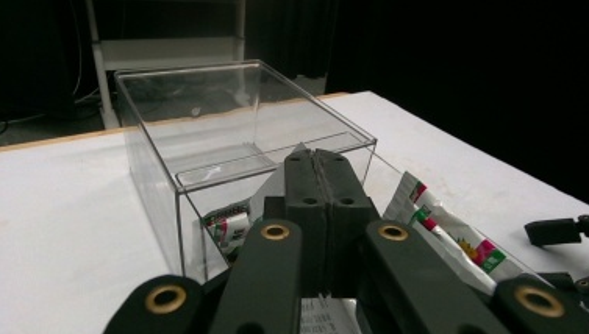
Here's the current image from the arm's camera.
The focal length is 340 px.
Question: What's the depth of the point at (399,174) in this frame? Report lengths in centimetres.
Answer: 24.1 centimetres

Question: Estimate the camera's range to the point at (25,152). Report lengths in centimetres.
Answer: 36.1 centimetres

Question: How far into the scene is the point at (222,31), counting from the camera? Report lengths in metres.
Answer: 1.840 metres

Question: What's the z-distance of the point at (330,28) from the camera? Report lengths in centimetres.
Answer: 237.4 centimetres

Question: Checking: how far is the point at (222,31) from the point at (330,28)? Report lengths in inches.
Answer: 34.3 inches

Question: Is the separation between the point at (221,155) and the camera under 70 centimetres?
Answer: yes

